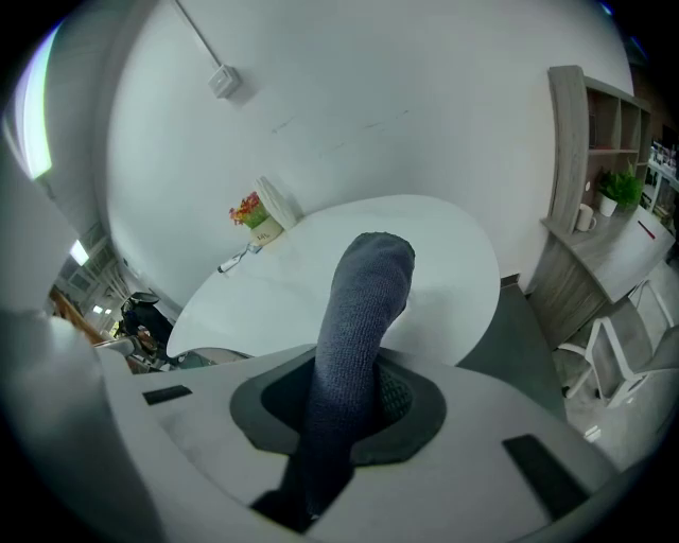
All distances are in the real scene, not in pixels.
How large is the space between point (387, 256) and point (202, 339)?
50.5cm

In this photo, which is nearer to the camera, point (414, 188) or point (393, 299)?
point (393, 299)

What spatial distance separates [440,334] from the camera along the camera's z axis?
12.9 centimetres

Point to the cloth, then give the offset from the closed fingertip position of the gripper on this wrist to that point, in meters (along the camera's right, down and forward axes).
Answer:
[354,318], offset (0.014, -0.027, -0.027)

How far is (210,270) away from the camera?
1.04 metres

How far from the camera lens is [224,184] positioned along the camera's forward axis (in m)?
0.55

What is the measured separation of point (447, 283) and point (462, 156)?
495 millimetres

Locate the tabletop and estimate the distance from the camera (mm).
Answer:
(302, 270), 325 mm

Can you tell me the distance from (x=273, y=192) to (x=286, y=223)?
0.12 meters

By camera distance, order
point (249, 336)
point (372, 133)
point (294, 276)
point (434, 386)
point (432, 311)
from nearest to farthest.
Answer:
point (434, 386) < point (432, 311) < point (249, 336) < point (294, 276) < point (372, 133)

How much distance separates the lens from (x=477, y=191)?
42.5 centimetres

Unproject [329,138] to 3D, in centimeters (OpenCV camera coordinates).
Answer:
(-3.7, -40.1, 41.2)

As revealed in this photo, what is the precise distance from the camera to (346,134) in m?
0.40

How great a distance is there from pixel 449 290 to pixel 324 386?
6.13 inches

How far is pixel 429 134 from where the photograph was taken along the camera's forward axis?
352 mm

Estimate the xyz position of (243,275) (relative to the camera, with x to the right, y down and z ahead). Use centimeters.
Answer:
(-33.0, 2.3, 49.0)

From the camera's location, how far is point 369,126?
14.67 inches

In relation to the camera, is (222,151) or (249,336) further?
(222,151)

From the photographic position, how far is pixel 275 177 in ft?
1.71
